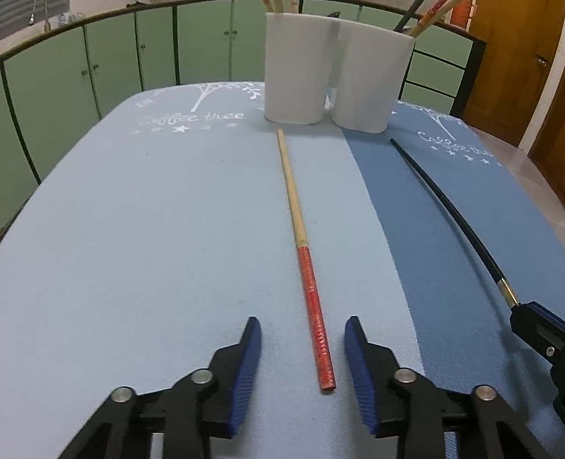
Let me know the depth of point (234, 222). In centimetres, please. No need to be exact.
17cm
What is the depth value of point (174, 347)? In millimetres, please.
115mm
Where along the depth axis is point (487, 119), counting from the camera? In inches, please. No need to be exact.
73in
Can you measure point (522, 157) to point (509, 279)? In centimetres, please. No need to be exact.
260cm
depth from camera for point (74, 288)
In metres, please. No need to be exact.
0.13m
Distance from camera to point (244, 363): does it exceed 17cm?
No
